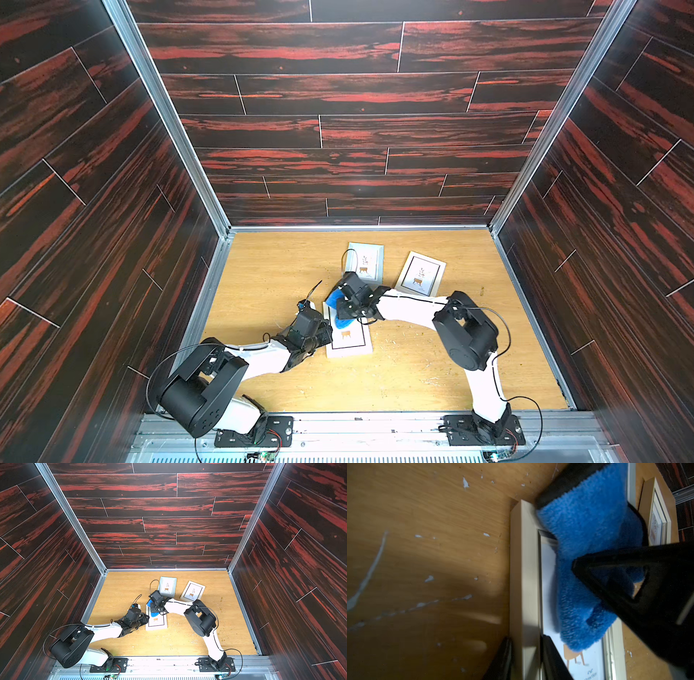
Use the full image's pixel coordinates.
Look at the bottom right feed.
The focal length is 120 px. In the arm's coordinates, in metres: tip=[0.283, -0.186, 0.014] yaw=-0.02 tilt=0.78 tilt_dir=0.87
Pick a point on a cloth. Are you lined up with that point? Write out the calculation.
Cloth: pixel (581, 528)
Spot straight below the gripper: (522, 639)
Error right in the image ~ 0.037 m
Error up in the image ~ 0.083 m
Image right, in the arm's axes = (cos(yaw), sin(yaw)) = (cos(-0.02), sin(-0.02)) = (1.000, -0.020)
Image up, in the arm's axes = (-sin(yaw), cos(yaw)) = (0.020, 1.000)
Move = error right * image right + error up * image up = 0.037 * (1.000, -0.020) + 0.083 * (0.020, 1.000) = (0.039, 0.082) m
Goal = tip + move = (0.283, -0.186) + (0.039, 0.082) = (0.322, -0.104) m
Distance to move = sqrt(0.039**2 + 0.082**2) = 0.091 m
Lined up (within 0.02 m)? 0.091 >= 0.02, so no
